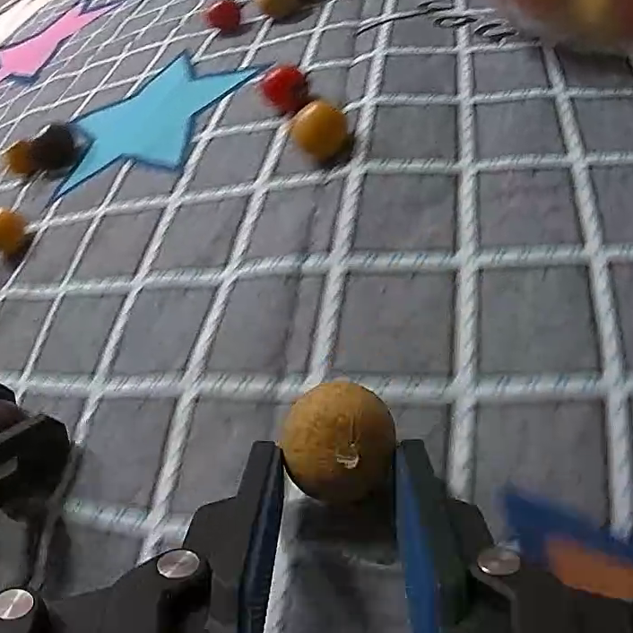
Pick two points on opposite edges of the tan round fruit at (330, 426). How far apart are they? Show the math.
True size ≈ 2.6 cm
Opposite edges: (311, 389), (368, 495)
Size in the image = √((368 - 311)² + (495 - 389)²) = 120 px
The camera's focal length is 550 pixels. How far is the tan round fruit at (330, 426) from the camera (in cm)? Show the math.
Distance from the camera = focal length · true size / size in the image = 550 · 2.6 / 120 = 11.9 cm
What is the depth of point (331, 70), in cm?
24.2
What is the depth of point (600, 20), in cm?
18.0
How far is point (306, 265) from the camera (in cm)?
17.4
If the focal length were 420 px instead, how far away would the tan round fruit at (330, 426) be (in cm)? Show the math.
Distance from the camera = focal length · true size / size in the image = 420 · 2.6 / 120 = 9.1 cm
